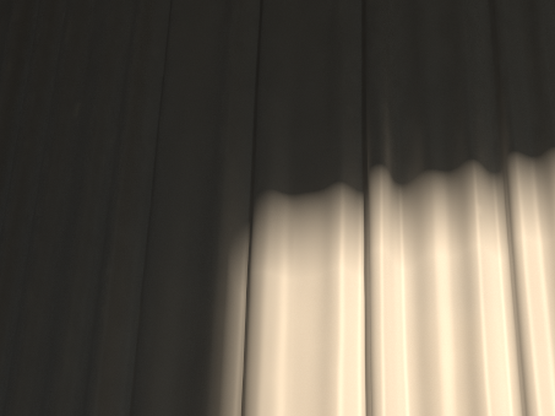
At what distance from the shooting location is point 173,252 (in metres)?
5.32

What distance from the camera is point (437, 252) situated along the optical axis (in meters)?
4.83

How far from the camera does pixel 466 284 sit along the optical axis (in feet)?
15.4

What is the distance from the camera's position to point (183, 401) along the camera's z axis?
16.0 feet

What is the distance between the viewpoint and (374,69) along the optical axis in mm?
5458

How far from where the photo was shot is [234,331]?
5.03 m

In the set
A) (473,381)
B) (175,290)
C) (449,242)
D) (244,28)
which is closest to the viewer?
(473,381)

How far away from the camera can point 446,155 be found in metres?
5.13

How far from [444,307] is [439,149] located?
0.86 m

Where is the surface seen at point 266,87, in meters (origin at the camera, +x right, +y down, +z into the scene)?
(-0.05, -0.60, 5.66)

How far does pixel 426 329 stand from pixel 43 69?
289 centimetres

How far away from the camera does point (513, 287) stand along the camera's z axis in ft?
15.2

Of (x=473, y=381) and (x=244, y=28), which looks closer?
(x=473, y=381)

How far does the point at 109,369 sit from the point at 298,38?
2.01 metres

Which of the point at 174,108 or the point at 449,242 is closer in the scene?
the point at 449,242

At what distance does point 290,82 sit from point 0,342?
195cm

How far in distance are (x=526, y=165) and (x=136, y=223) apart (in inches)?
77.8

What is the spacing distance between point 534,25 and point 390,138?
0.90 meters

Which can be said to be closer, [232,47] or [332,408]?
[332,408]

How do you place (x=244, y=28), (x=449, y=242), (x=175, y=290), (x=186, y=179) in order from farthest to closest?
(x=244, y=28) → (x=186, y=179) → (x=175, y=290) → (x=449, y=242)

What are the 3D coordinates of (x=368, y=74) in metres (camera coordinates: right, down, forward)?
(0.45, -0.65, 5.47)

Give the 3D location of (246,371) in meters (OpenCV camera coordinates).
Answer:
(-0.14, 0.72, 4.78)

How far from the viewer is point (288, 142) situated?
5479 mm
